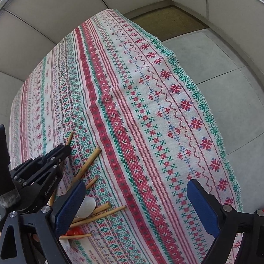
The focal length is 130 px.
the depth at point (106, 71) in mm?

About 225 millimeters.

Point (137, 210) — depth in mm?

About 163 millimeters.

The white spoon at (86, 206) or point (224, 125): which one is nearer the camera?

The white spoon at (86, 206).

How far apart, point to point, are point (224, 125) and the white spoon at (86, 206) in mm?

About 499 millimeters.

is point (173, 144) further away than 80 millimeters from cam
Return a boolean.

True

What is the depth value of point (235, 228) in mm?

About 42 millimeters.

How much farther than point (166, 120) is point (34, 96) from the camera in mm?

About 161 millimeters.

